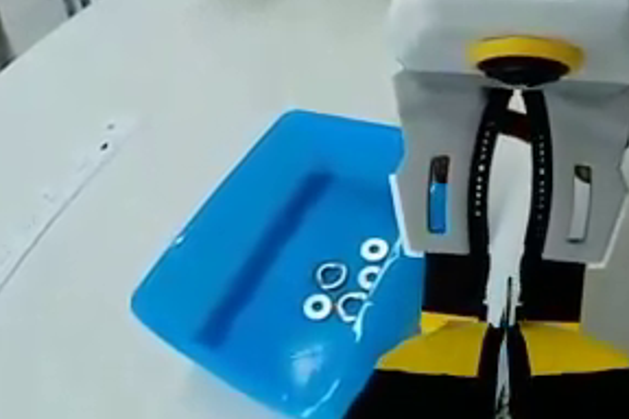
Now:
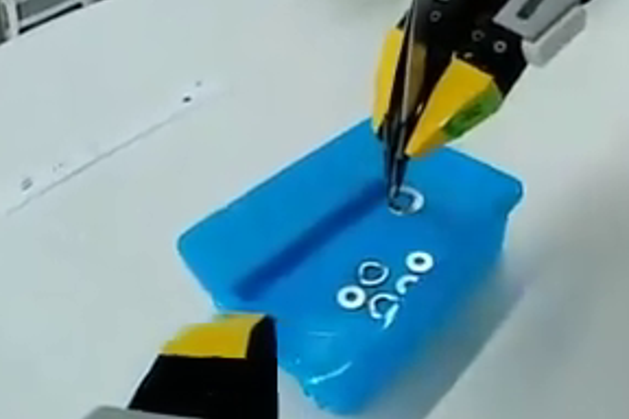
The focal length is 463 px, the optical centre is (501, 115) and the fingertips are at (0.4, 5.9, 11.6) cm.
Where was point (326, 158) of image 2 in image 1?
[254, 165]
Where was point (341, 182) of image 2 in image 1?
[274, 187]
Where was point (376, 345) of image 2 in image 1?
[356, 352]
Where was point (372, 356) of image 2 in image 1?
[354, 366]
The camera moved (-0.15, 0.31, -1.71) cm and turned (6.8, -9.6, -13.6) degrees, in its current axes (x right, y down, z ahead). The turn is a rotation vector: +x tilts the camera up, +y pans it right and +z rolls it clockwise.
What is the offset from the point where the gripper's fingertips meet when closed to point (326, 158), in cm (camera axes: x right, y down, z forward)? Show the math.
In image 1: (254, 165)
Lens distortion: too large to triangulate
Depth ~ 28.1 cm
Right of the camera ~ -11.2 cm
Down from the camera ~ 2.8 cm
From the fingertips = (right, down, depth) - fingertips = (-11.2, 2.8, 28.1) - (0.4, 5.9, 11.6) = (-11.6, -3.1, 16.5) cm
Would closing now pinch that exact spot? no
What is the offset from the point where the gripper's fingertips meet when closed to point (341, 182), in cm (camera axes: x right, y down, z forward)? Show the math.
In image 1: (274, 187)
Lens distortion: too large to triangulate
Depth ~ 29.7 cm
Right of the camera ~ -10.8 cm
Down from the camera ~ 4.5 cm
From the fingertips = (right, down, depth) - fingertips = (-10.8, 4.5, 29.7) - (0.4, 5.9, 11.6) = (-11.2, -1.4, 18.1) cm
Would closing now pinch that exact spot? no
